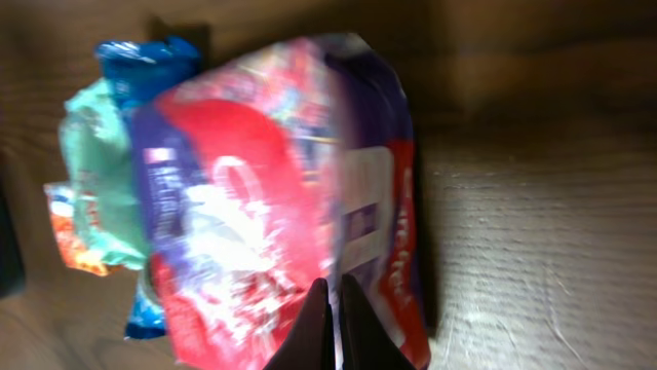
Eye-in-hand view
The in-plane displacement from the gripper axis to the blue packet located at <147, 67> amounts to 9.4 cm to the left and 5.5 cm up.
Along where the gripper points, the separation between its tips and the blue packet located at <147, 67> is 11.0 cm.
